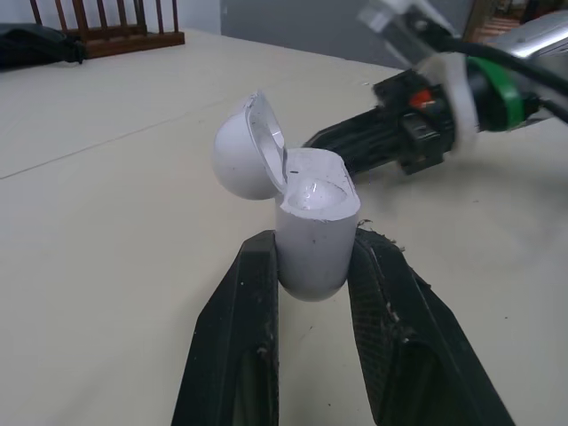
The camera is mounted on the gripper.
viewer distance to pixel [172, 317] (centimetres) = 15
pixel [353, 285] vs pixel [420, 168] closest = pixel [353, 285]
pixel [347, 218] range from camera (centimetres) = 8
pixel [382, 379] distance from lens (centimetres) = 7
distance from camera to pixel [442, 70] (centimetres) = 19
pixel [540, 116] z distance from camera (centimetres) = 21
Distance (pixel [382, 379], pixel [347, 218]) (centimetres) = 3
